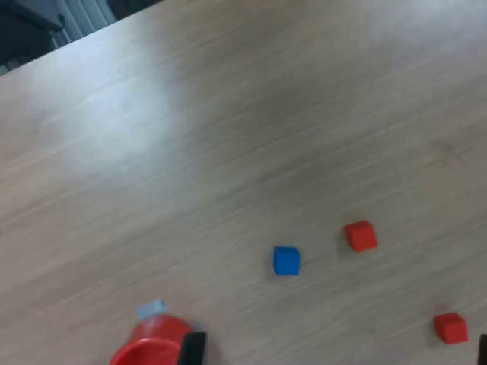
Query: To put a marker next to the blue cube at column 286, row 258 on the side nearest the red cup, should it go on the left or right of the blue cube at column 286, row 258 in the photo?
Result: left
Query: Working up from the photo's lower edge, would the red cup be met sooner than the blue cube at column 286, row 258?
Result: yes
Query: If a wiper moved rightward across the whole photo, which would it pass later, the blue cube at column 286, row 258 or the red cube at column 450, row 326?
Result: the red cube
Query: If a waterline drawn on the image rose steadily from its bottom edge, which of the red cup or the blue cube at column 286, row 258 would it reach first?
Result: the red cup
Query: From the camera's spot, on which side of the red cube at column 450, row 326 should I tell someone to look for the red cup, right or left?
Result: left
